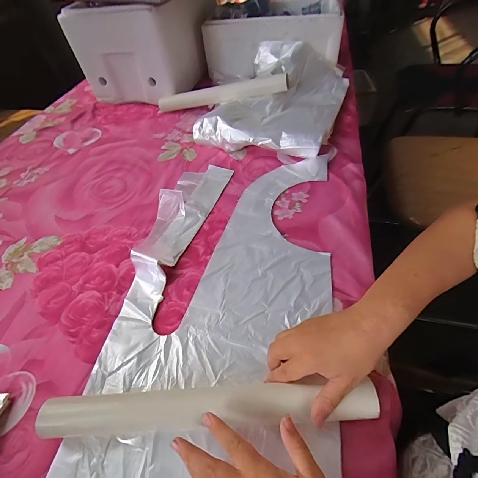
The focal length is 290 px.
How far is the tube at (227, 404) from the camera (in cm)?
31.4
